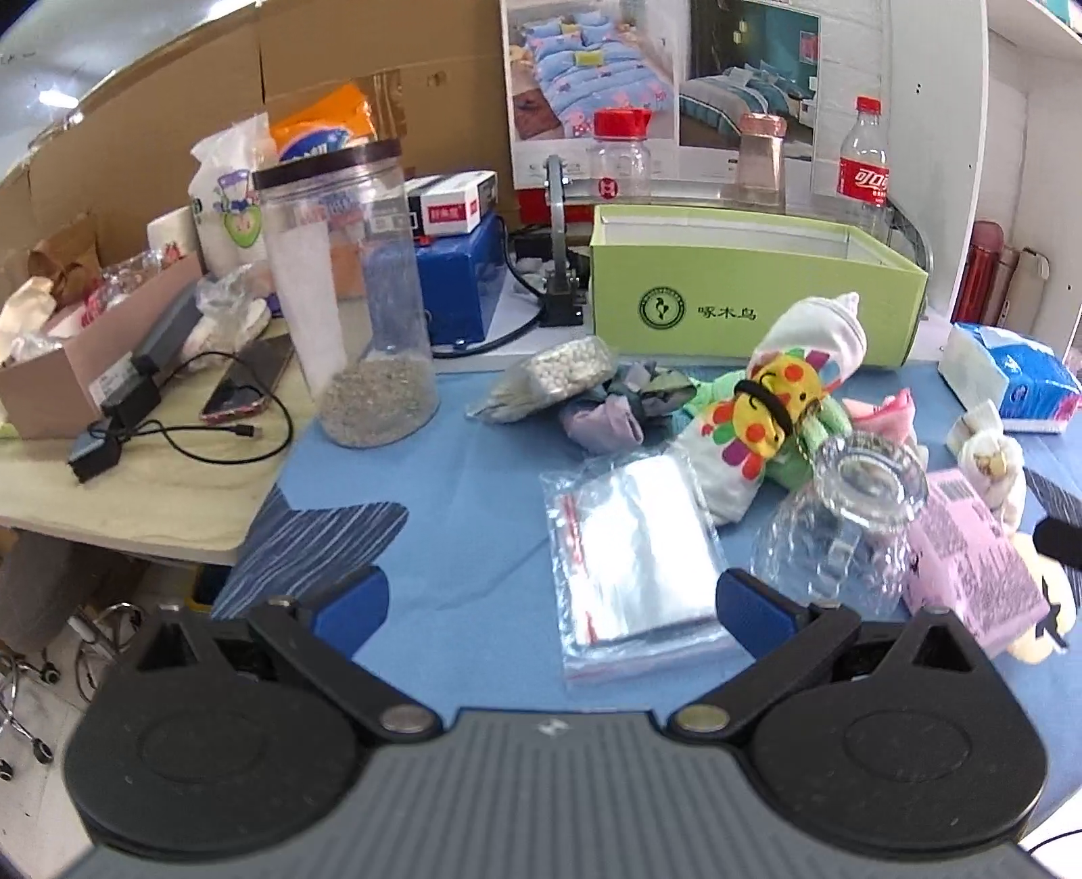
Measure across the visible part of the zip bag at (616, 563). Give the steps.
Physical span ~ 8.4 cm
Endpoints: (552, 571), (722, 551)
Span in the image = sqrt((722 - 552)**2 + (571 - 551)**2) = 171 px
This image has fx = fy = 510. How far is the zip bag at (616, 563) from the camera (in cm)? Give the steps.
Depth = focal length * physical span / span in the image = 510 * 8.4 / 171 = 25.1 cm
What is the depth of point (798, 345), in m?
0.26
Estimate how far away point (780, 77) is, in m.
0.46
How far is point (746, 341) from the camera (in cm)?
36.5
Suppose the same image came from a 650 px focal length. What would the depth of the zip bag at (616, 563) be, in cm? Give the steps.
Depth = focal length * physical span / span in the image = 650 * 8.4 / 171 = 31.9 cm
